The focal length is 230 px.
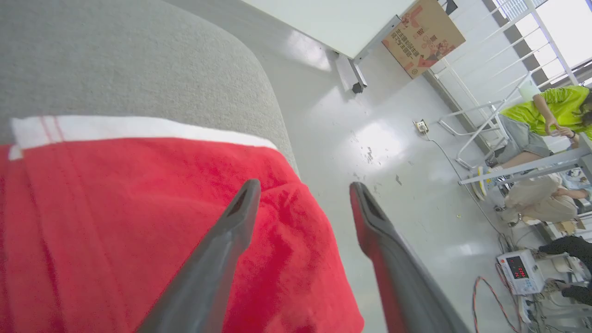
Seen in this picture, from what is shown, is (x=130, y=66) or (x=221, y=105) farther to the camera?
(x=221, y=105)

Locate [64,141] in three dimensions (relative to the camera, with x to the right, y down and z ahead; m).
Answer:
(-0.146, -0.016, 0.138)

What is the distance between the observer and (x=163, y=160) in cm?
17.3

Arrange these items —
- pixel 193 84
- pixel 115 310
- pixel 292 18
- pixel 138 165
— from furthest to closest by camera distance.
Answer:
pixel 292 18 → pixel 193 84 → pixel 138 165 → pixel 115 310

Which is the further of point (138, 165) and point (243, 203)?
point (138, 165)

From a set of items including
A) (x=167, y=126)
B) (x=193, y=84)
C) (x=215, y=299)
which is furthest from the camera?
(x=193, y=84)

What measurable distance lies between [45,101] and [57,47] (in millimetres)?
52

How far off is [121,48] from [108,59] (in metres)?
0.02

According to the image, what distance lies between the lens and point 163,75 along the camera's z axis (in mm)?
210

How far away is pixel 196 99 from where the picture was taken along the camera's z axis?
22.2cm

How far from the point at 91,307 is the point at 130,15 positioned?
25.6 centimetres

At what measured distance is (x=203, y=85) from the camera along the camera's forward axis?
0.24 m

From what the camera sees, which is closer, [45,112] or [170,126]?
[45,112]

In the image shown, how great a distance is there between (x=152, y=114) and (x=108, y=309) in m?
0.14

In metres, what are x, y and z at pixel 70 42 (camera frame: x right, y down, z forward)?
(-0.174, -0.095, 0.166)

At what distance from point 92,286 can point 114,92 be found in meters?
0.14

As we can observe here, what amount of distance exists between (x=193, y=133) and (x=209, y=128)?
0.057ft

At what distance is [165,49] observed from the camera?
8.95 inches

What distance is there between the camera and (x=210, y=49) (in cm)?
27.4

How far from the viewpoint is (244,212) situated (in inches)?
3.48

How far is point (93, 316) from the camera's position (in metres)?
0.11

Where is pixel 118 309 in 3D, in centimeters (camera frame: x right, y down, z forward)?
(-9.6, 7.7, 11.8)

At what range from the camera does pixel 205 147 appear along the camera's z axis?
0.20 meters
